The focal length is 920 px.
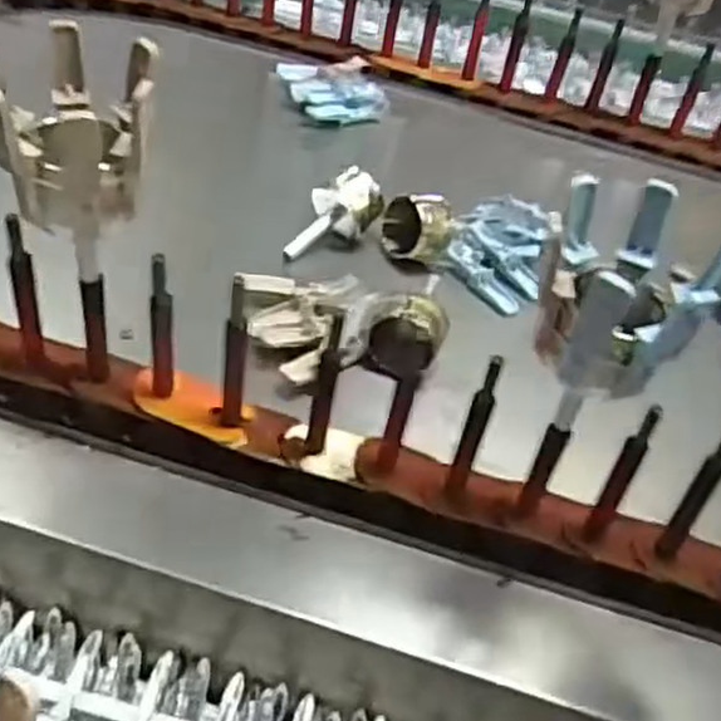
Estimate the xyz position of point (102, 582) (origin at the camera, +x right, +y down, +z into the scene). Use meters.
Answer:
(-0.186, 0.159, 0.672)

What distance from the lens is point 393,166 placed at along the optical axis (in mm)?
1174

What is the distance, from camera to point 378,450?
660mm

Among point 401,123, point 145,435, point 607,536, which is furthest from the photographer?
point 401,123

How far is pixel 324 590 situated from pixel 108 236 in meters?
0.70

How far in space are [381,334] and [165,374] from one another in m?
0.18

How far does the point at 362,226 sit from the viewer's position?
87.9 centimetres

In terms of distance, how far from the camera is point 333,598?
83.9cm

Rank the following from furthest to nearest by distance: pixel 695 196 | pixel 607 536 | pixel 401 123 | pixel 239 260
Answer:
pixel 239 260
pixel 401 123
pixel 695 196
pixel 607 536

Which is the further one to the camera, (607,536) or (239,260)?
(239,260)

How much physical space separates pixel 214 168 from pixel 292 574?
0.66m

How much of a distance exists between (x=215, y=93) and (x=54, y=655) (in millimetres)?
842

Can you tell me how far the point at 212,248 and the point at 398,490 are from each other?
75.5cm

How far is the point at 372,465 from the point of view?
65.7 centimetres

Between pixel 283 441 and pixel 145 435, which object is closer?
pixel 283 441

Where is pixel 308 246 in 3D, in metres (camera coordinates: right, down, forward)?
(-0.049, -0.108, 0.871)

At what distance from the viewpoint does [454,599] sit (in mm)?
812

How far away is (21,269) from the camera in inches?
25.01

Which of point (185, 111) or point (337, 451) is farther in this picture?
point (185, 111)

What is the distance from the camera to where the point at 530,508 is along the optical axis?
639 millimetres

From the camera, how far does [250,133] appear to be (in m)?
1.25

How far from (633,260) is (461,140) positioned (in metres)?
0.64

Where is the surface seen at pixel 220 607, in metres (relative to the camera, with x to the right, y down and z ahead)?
(-0.101, 0.179, 0.677)
